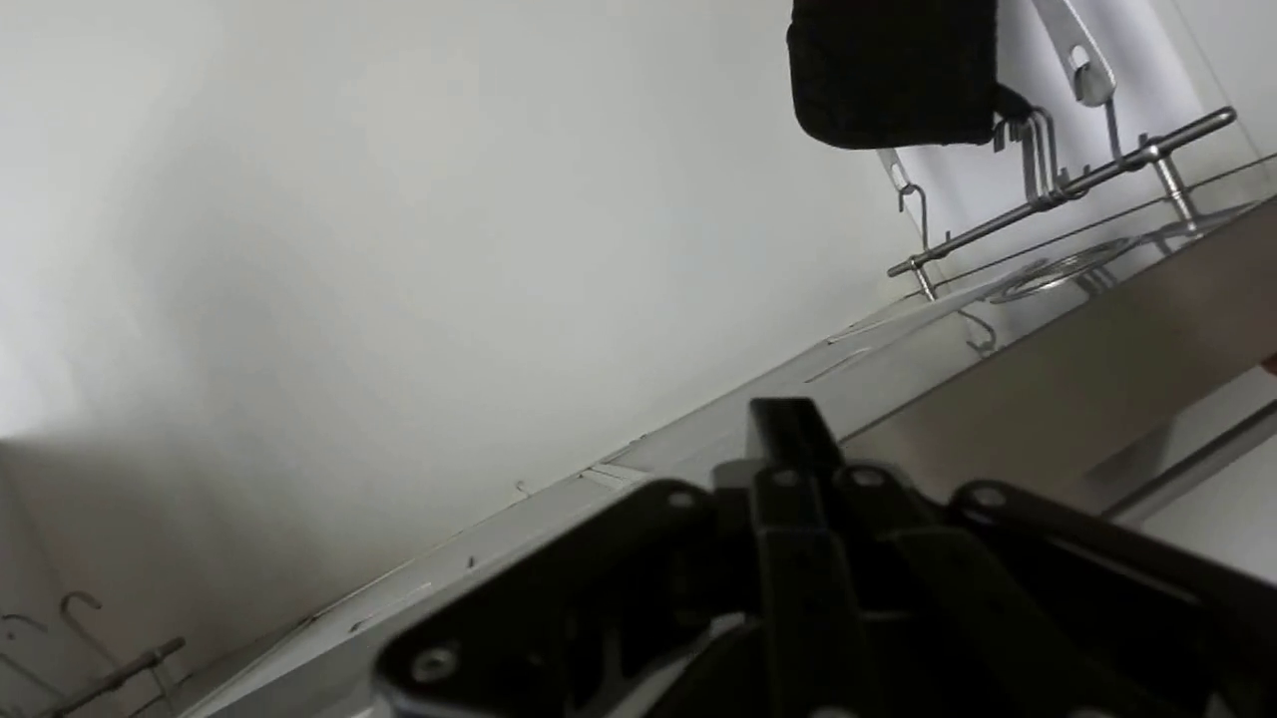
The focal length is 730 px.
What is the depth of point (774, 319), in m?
0.700
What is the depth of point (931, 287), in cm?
68.4
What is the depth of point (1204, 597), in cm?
9.6
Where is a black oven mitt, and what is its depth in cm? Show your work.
Position in the image: (893, 58)
Opposite edges: (791, 74), (996, 74)
Apparent size = 996 - 791 = 205 px
Real size ≈ 13.9 cm
Distance = focal length · real size / apparent size = 730 · 13.9 / 205 = 49.5 cm
